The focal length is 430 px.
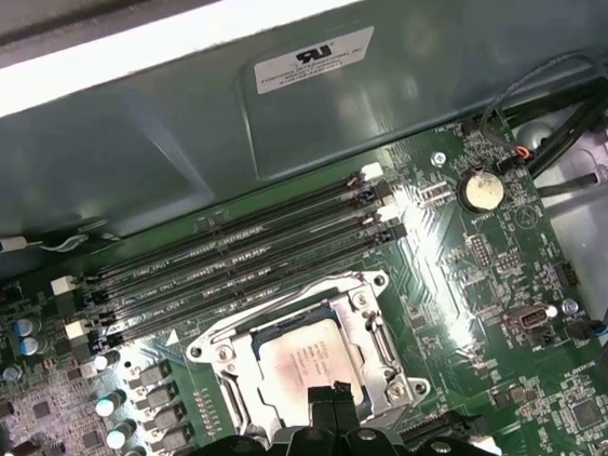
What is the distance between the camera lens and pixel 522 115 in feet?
0.799

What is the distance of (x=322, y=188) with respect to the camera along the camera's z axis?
212 mm

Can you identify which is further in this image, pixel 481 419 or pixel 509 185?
pixel 509 185

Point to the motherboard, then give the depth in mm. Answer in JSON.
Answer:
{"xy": [481, 276], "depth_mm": 215}

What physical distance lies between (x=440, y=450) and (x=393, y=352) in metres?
0.107

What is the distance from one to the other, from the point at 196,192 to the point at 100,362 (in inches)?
3.47

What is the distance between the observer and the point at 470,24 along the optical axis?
11.9 cm

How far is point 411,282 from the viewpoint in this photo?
0.697 feet

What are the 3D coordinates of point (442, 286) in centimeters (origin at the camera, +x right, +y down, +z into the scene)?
(6.9, 2.9, 21.3)

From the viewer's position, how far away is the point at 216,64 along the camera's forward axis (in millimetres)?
91

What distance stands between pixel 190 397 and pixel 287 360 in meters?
0.049

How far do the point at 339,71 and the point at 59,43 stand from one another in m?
0.073

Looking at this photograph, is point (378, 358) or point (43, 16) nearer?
point (43, 16)

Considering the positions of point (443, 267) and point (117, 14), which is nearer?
point (117, 14)

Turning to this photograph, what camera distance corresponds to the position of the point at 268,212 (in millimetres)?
210

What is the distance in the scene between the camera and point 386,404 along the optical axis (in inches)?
7.83

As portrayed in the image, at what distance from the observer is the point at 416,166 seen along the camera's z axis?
0.721 ft

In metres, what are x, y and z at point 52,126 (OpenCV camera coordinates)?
(-0.055, -0.022, 0.093)
